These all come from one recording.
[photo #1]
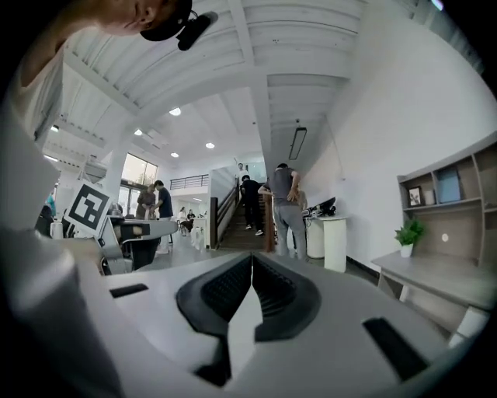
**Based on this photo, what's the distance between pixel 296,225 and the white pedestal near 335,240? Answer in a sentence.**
It comes to 0.51 meters.

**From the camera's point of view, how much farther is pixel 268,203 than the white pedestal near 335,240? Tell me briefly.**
Estimated 1.38 meters.

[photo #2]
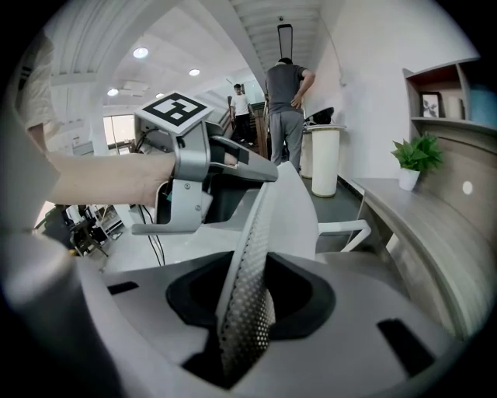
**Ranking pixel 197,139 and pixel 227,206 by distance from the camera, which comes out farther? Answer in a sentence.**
That's pixel 227,206.

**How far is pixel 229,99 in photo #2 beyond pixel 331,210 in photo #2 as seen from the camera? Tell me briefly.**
Close to 2.59 meters.

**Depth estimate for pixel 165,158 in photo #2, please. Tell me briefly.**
Roughly 0.09 meters.

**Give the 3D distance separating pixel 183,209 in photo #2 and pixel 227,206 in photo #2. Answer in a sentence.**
It comes to 0.06 meters.

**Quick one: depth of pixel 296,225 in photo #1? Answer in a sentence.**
It's about 1.47 meters away.

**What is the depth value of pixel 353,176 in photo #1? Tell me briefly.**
1.25 meters from the camera.

